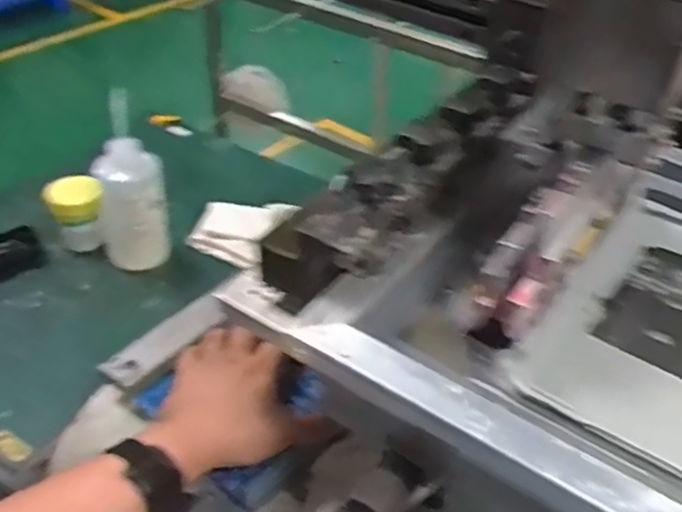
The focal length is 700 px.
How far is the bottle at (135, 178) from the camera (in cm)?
88.7
